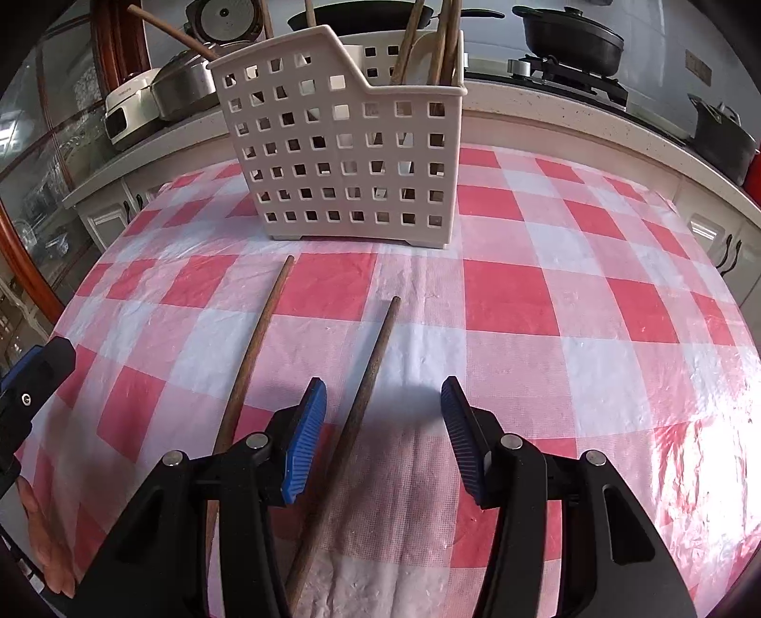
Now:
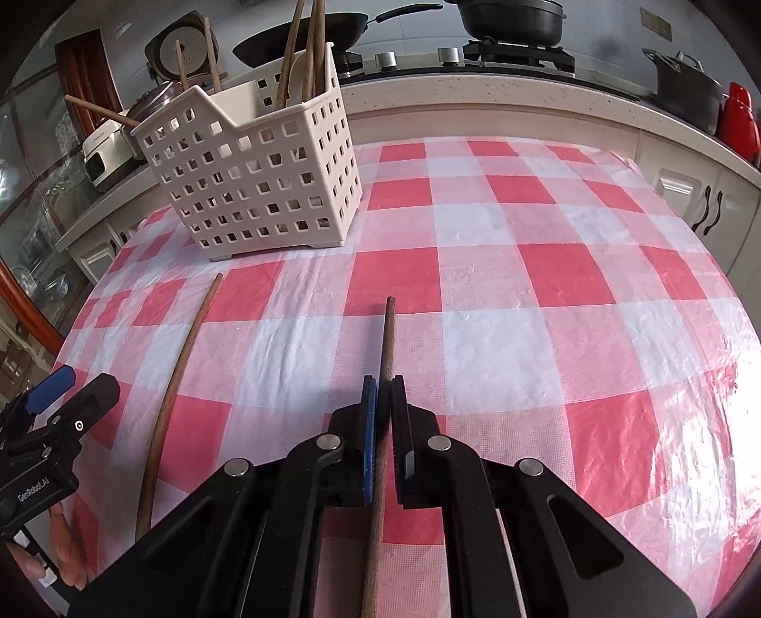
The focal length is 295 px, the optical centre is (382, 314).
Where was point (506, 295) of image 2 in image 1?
[606, 326]
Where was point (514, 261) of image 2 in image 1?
[606, 293]
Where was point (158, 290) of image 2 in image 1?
[197, 264]
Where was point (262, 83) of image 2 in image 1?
[370, 52]
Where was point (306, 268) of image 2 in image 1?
[408, 267]
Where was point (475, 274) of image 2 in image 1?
[580, 302]
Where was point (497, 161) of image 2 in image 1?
[568, 186]
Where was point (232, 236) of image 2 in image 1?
[312, 215]
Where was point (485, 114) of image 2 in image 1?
[554, 136]
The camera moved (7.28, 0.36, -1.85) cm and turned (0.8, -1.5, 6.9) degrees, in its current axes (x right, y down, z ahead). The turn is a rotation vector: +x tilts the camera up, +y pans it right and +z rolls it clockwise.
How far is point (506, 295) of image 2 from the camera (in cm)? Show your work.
Same point in image 1: (606, 326)
Lens distortion: too large to triangulate
Estimated depth ≈ 16.1 cm
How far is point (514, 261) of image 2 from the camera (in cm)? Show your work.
Same point in image 1: (606, 293)
Lens distortion: too large to triangulate
Estimated depth ≈ 17.8 cm
